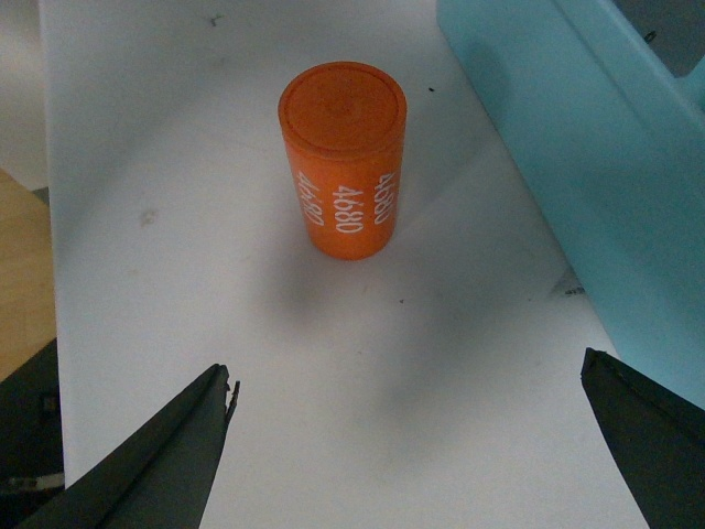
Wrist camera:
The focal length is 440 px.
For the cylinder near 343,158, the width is 4.2 cm.
